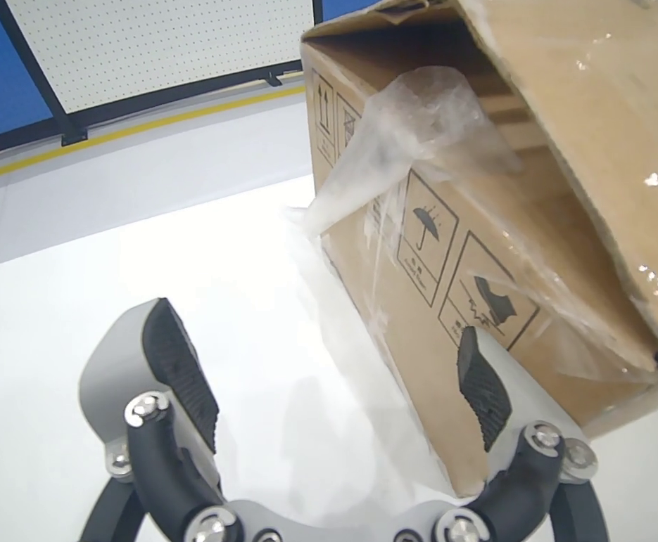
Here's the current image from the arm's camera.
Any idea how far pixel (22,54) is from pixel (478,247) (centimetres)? approximately 228.0 centimetres
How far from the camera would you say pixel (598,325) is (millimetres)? approximately 77 millimetres
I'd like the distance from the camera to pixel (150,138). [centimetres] approximately 180.7 centimetres
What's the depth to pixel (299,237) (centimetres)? approximately 33.4 centimetres
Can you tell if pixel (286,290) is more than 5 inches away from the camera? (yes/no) yes
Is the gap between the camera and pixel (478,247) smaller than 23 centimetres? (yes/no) yes
